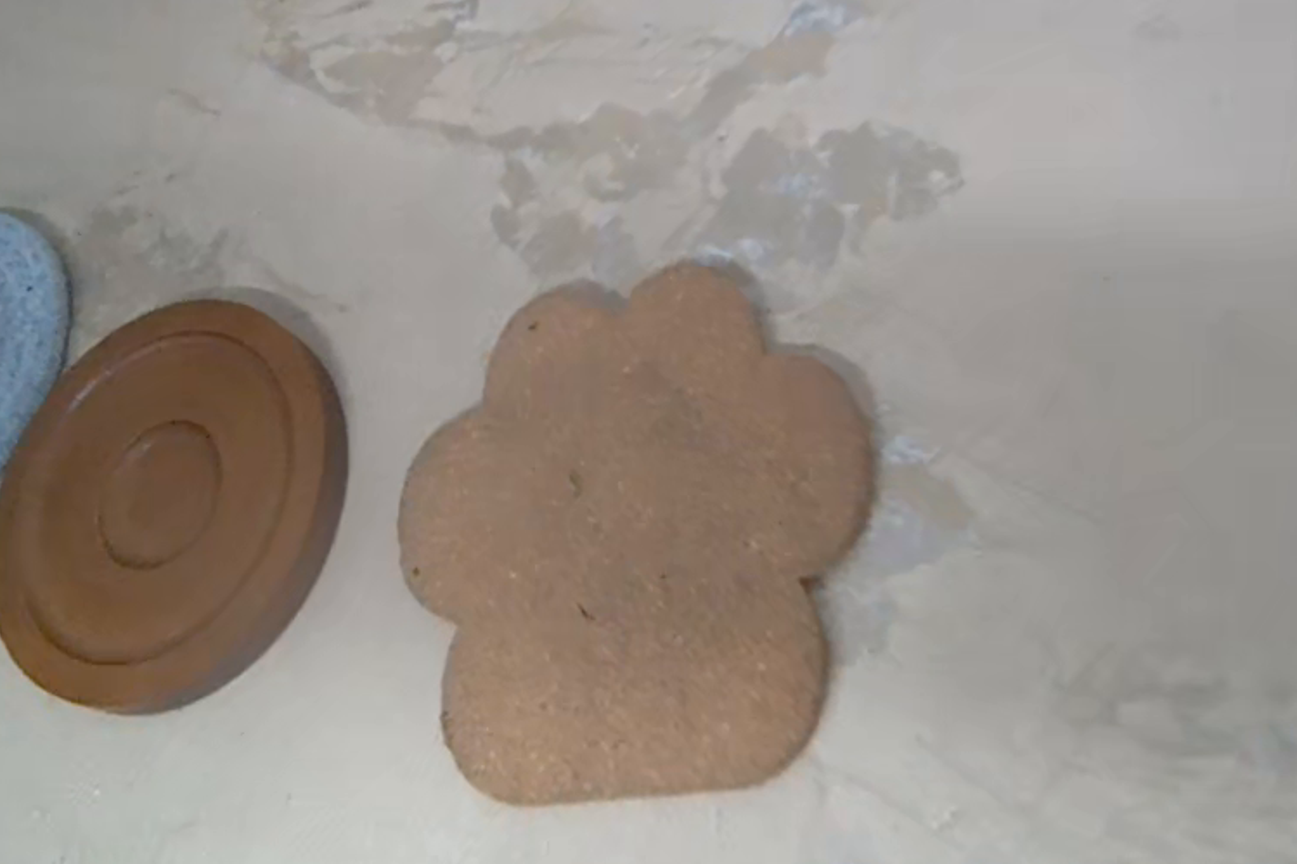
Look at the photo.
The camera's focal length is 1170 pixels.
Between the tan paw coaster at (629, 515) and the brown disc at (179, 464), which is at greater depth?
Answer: brown disc
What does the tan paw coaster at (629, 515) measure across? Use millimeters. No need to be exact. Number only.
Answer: 114
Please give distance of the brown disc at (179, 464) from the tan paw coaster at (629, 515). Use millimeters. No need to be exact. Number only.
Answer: 137
